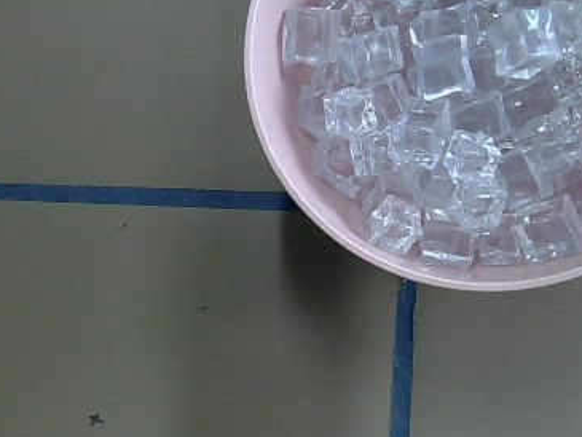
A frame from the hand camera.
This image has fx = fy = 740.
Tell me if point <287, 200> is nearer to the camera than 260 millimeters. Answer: No.
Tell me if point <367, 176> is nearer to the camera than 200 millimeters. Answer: No.
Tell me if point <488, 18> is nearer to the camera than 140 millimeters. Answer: No.
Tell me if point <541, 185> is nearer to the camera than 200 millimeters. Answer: No.
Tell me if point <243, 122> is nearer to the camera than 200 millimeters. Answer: No.
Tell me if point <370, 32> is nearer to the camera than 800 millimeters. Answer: Yes.
